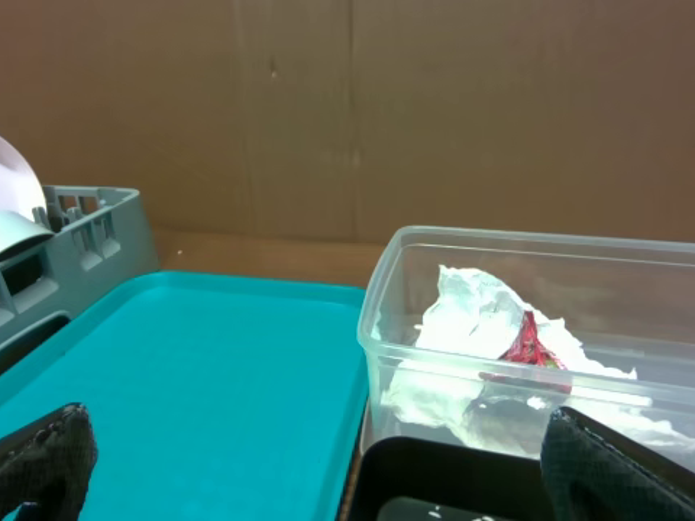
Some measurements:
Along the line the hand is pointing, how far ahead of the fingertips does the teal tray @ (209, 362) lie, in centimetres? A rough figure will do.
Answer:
27 cm.
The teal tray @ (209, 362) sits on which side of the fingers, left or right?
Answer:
Left.
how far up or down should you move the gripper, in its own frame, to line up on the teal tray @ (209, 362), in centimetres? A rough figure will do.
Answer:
Down: 19 cm.
